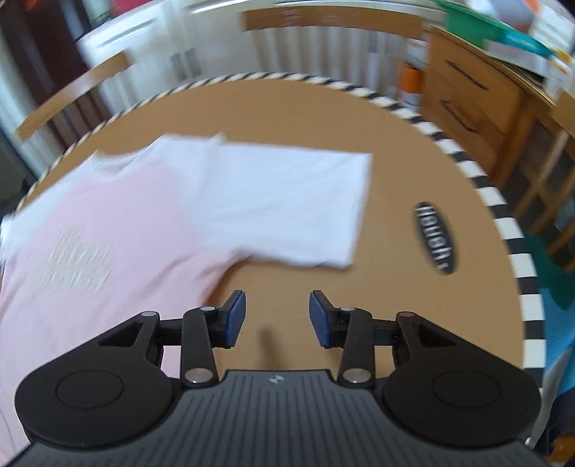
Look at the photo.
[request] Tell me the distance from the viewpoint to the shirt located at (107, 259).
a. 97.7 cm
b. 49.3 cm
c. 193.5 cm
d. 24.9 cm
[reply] d
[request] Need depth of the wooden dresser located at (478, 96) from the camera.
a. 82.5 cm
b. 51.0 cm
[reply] b
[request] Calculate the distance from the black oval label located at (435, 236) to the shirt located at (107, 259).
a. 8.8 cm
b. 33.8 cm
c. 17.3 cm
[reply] b
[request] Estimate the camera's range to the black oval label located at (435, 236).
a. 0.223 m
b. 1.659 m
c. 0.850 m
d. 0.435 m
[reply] a
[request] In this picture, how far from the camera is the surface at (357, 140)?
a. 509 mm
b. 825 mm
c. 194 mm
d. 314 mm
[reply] d
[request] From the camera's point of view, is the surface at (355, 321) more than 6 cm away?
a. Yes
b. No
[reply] a
